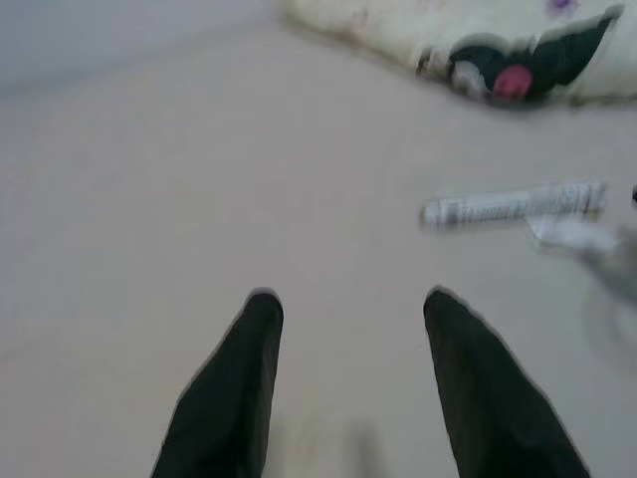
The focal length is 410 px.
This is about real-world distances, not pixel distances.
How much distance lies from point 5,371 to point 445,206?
35.4 centimetres

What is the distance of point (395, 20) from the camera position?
22.10 inches

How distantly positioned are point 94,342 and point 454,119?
0.403 m

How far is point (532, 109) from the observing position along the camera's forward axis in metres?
0.437

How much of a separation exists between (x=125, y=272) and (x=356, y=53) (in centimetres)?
46.7

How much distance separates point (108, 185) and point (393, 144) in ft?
1.027

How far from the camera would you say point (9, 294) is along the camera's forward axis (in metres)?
0.341

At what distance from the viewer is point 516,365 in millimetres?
75

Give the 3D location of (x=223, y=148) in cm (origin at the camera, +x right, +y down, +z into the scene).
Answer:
(-11.4, -10.2, 46.7)

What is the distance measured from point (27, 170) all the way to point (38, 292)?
9.05 inches

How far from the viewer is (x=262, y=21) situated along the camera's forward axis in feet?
2.648

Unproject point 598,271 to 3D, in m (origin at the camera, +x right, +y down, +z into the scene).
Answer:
(0.197, 0.025, 0.286)

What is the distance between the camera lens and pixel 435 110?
46.4 cm

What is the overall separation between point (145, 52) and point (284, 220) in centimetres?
61.0

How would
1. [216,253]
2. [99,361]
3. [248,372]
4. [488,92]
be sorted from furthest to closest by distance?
[488,92], [216,253], [99,361], [248,372]

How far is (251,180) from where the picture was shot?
415 millimetres

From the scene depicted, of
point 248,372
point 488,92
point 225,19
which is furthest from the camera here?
point 225,19

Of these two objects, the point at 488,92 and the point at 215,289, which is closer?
the point at 215,289

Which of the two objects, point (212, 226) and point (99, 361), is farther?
point (212, 226)

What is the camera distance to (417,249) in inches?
12.66

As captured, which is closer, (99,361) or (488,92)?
(99,361)

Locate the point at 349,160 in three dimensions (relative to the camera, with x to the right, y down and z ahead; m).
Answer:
(0.029, -0.079, 0.417)

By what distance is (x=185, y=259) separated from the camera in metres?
0.346
